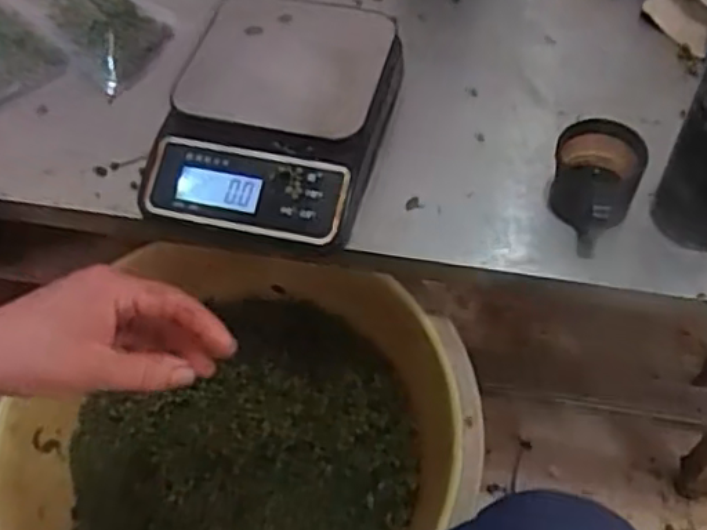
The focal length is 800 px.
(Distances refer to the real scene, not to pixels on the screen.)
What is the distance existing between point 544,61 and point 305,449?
1.314 feet

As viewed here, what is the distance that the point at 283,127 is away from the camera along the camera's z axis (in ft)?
1.905

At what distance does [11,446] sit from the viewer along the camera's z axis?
63.9 cm

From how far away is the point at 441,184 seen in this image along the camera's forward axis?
24.10 inches

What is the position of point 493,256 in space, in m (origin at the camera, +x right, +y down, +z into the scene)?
(0.101, -0.007, 0.567)

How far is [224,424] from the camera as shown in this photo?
2.364 ft

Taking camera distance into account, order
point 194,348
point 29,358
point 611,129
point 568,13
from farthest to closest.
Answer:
point 568,13 → point 611,129 → point 194,348 → point 29,358

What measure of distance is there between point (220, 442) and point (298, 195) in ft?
0.858

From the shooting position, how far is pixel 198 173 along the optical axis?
593 mm

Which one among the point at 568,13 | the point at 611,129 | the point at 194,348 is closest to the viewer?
the point at 194,348

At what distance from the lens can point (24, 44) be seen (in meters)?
0.717

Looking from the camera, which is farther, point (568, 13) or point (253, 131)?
point (568, 13)

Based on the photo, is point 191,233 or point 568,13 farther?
point 568,13

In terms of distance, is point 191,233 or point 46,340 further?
point 191,233

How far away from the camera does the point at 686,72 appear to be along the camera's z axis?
663 millimetres

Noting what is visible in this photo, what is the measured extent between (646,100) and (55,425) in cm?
56.4

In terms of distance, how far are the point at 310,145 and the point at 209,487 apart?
12.72 inches

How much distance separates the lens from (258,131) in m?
0.584

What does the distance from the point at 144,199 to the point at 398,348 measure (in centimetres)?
27.1

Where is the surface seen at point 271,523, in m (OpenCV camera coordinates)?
(-0.069, 0.221, 0.695)

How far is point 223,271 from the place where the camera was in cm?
74.6

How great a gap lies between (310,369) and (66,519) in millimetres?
235

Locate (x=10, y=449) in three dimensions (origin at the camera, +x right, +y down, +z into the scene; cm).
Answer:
(-26.2, 14.1, 63.8)
